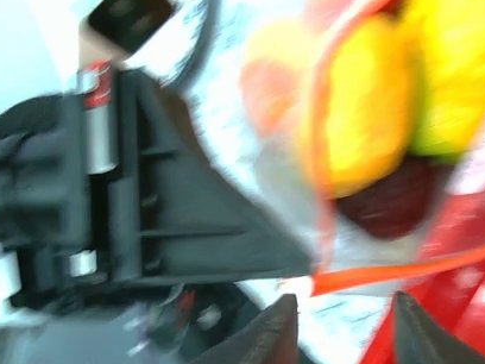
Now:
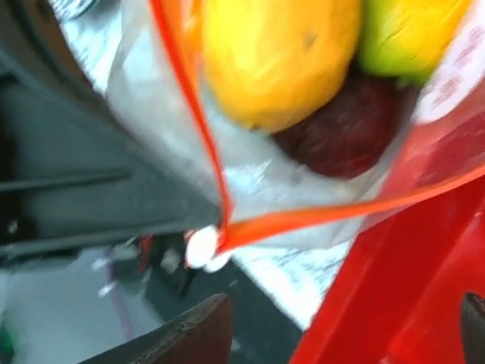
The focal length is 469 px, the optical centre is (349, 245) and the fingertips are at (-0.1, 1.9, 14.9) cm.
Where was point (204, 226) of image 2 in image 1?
[299, 275]
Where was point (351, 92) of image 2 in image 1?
[403, 170]
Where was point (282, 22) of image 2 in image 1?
[361, 117]
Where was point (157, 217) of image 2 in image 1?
[259, 266]
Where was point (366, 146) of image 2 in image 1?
[413, 213]
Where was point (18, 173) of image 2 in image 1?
[162, 224]
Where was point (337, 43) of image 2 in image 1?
[398, 133]
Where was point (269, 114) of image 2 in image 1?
[345, 184]
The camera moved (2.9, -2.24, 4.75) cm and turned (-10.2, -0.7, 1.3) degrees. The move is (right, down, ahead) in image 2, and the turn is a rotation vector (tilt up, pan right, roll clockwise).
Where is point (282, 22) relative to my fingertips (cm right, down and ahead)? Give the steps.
Same point in image 1: (361, 117)
Lens distortion: small
Corrected for the turn = (361, 117) rotated by (10.2, 0.7, -1.3) degrees = (364, 21)
Shift in x = 364 - 282 = 82 px
Pixels from centre = 364 - 349 = 15 px
Depth = (focal length * move right - pixels from centre * move ahead) / shift = (469 * 2.9 - 15 * 4.75) / 82 = (1360.1 - 71.25) / 82 = 1288.85 / 82 = 15.7 cm
Right of the camera = (x - centre x) * depth / focal length = (282 - 349) * 15.7 / 469 = -2.2 cm
Down from the camera = (y - centre y) * depth / focal length = (22 - 245) * 15.7 / 469 = -7.5 cm
From the fingertips = (right, down, depth) - fingertips = (-2.2, -7.5, 15.7) - (-0.1, 1.9, 14.9) = (-2.1, -9.4, 0.8) cm
Between the fingers? no
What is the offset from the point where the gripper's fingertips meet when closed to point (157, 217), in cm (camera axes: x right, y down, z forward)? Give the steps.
Same point in image 1: (259, 266)
Lens distortion: small
Corrected for the turn = (259, 266) rotated by (10.2, 0.7, -1.3) degrees = (264, 184)
Shift in x = 264 - 157 = 107 px
Pixels from centre = 264 - 349 = -85 px
Depth = (focal length * move right - pixels from centre * move ahead) / shift = (469 * 2.9 - (-85) * 4.75) / 107 = (1360.1 - (-403.75)) / 107 = 1763.85 / 107 = 16.5 cm
Right of the camera = (x - centre x) * depth / focal length = (157 - 349) * 16.5 / 469 = -6.8 cm
Down from the camera = (y - centre y) * depth / focal length = (217 - 245) * 16.5 / 469 = -1.0 cm
From the fingertips = (right, down, depth) - fingertips = (-6.8, -1.0, 16.5) - (-0.1, 1.9, 14.9) = (-6.7, -2.9, 1.6) cm
Between the fingers? no
